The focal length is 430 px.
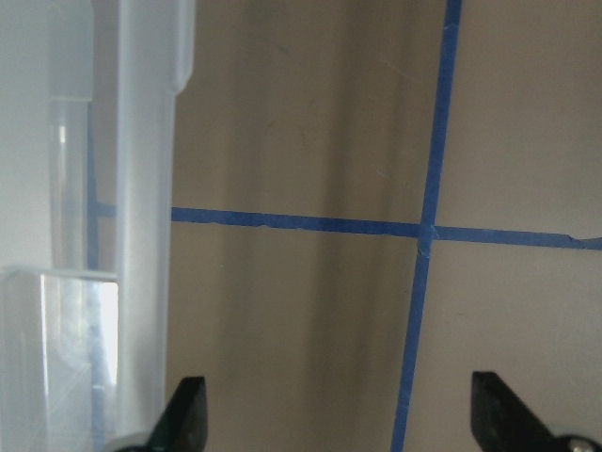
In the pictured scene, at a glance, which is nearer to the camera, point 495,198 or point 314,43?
point 314,43

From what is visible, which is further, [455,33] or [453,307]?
[453,307]

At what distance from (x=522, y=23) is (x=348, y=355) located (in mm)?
259

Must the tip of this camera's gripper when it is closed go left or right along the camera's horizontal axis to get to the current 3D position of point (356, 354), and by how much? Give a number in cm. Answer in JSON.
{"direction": "right", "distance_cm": 2.7}

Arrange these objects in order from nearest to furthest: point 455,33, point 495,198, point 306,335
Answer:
1. point 455,33
2. point 495,198
3. point 306,335

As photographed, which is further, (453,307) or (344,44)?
(453,307)

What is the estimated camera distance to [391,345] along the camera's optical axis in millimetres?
329

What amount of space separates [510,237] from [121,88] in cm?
28.7

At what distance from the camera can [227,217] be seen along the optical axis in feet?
1.012

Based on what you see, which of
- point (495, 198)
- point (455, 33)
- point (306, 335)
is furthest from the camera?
point (306, 335)

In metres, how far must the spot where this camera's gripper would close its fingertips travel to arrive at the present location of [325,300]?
0.162

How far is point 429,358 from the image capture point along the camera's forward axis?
0.331 meters

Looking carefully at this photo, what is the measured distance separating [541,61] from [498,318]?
0.598 feet

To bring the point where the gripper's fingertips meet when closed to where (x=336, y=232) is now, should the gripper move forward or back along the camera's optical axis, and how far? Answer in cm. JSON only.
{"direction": "forward", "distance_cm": 15.1}

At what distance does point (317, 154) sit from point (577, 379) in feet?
0.869

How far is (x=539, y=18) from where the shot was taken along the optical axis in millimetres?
280

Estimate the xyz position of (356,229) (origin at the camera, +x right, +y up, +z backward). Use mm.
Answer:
(36, -4, -310)

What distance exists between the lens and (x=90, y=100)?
290 mm

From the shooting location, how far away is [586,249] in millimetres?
312

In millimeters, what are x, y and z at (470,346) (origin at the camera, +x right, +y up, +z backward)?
(124, -93, -329)

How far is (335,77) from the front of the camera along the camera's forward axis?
289mm

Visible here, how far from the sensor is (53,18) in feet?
0.913

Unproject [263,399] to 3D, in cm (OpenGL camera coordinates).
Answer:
(-3.3, -13.8, -33.9)

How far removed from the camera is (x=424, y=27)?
28.2 cm

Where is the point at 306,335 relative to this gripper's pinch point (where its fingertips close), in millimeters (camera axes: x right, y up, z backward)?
(-11, -25, -168)

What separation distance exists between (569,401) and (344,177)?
9.87 inches

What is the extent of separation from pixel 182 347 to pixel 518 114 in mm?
292
